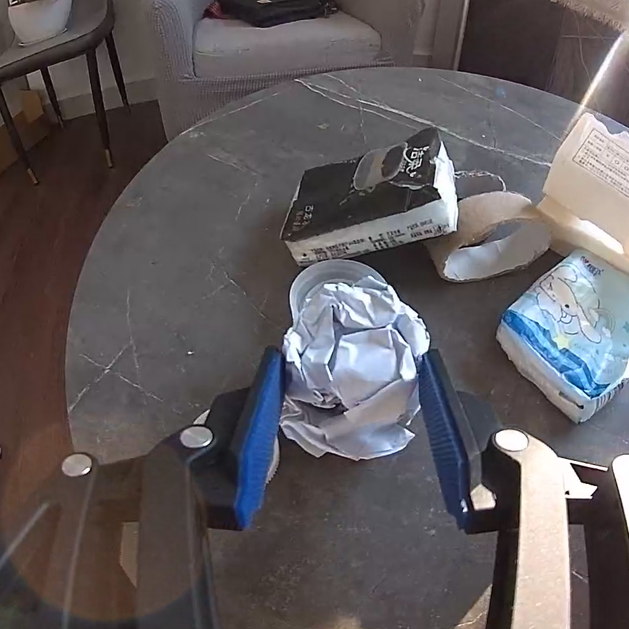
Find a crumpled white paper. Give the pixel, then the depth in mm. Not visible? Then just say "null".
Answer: (355,347), 113 millimeters
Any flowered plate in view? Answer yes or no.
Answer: no
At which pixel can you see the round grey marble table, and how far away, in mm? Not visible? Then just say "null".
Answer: (192,239), 199 millimeters
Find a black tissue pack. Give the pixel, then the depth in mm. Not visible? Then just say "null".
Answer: (368,205), 166 millimeters
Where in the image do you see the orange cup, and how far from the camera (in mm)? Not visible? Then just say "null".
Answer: null
